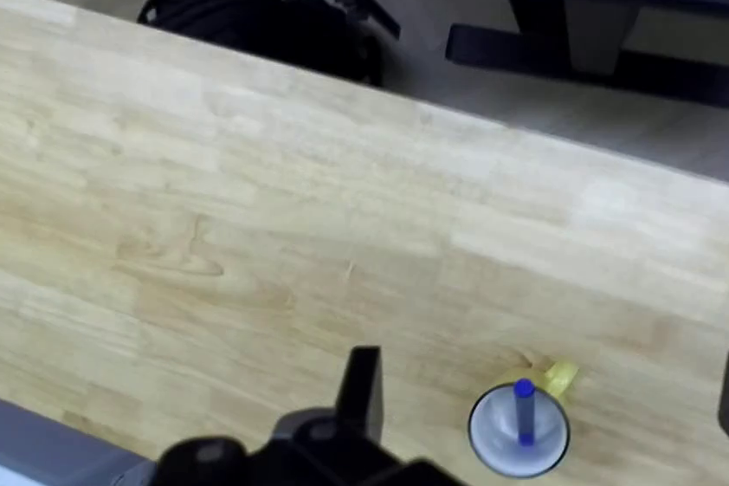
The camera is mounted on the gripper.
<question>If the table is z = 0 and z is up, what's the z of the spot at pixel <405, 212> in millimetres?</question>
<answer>0 millimeters</answer>
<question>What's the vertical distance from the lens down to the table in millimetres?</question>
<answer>667 millimeters</answer>
